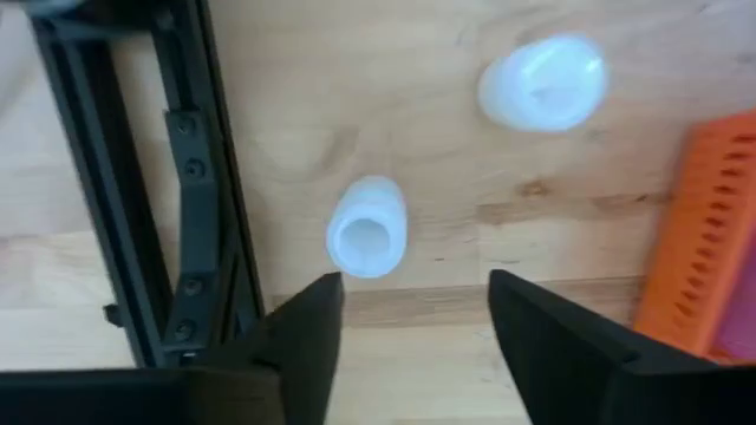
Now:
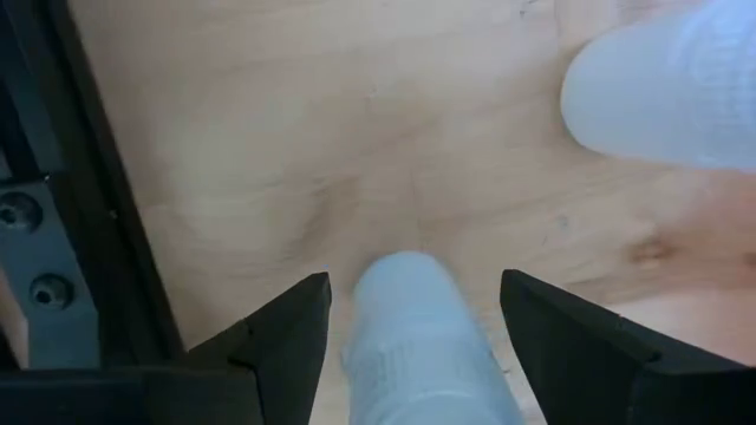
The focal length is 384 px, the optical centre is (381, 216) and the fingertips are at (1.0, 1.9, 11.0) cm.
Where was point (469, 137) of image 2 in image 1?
[423, 110]
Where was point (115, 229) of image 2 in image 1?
[222, 145]
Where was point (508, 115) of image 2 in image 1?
[447, 99]
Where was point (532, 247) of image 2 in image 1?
[457, 180]
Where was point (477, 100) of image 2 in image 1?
[429, 89]
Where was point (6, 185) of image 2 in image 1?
[182, 111]
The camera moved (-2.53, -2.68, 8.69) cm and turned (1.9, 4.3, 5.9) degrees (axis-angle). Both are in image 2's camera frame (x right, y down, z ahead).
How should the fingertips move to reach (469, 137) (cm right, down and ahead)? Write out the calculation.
Same point in image 1: (423, 110)
Lens distortion: small
Corrected for the turn = (423, 110) rotated by (-1.9, -4.3, -5.9) degrees = (384, 122)
Shift in x = 384 - 469 = -85 px
Pixels from centre = 384 - 381 = 3 px
Depth = (focal length * move right - pixels from centre * move ahead) / shift = (384 * (-2.53) - 3 * 8.69) / (-85) = (-971.52 - 26.07) / (-85) = -997.59 / (-85) = 11.7 cm
Right of the camera = (x - centre x) * depth / focal length = (469 - 381) * 11.7 / 384 = 2.7 cm
Down from the camera = (y - centre y) * depth / focal length = (137 - 216) * 11.7 / 384 = -2.4 cm
Offset = (right, down, depth) - fingertips = (2.7, -2.4, 11.7) - (1.0, 1.9, 11.0) = (1.7, -4.3, 0.7) cm
Between the fingers? no
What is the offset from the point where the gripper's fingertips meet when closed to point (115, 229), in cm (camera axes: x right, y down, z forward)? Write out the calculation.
Same point in image 1: (222, 145)
Lens distortion: small
Corrected for the turn = (222, 145) rotated by (-1.9, -4.3, -5.9) degrees = (182, 174)
Shift in x = 182 - 115 = 67 px
Pixels from centre = 182 - 381 = -199 px
Depth = (focal length * move right - pixels from centre * move ahead) / shift = (384 * (-2.53) - (-199) * 8.69) / 67 = (-971.52 - (-1729.31)) / 67 = 757.79 / 67 = 11.3 cm
Right of the camera = (x - centre x) * depth / focal length = (115 - 381) * 11.3 / 384 = -7.8 cm
Down from the camera = (y - centre y) * depth / focal length = (229 - 216) * 11.3 / 384 = 0.4 cm
Offset = (right, down, depth) - fingertips = (-7.8, 0.4, 11.3) - (1.0, 1.9, 11.0) = (-8.8, -1.5, 0.3) cm
Between the fingers? no
